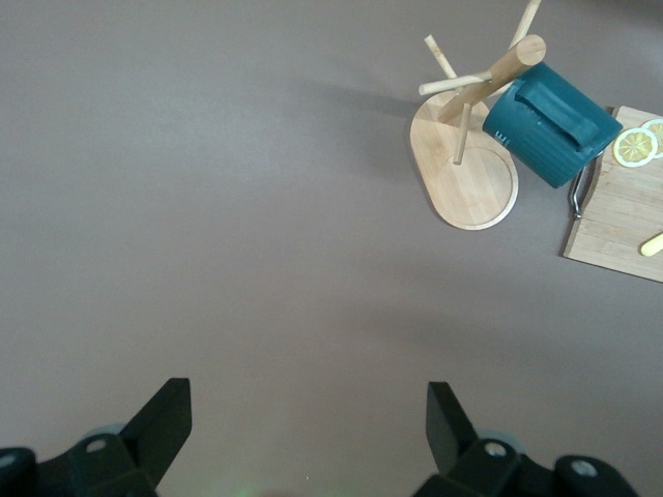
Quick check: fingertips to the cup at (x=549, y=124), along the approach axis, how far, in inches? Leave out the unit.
8.2
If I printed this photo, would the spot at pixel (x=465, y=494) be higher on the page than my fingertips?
no
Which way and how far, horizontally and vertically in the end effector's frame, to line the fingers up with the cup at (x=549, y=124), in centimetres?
right: 20.3; up: 16.0
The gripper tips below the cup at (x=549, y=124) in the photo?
yes
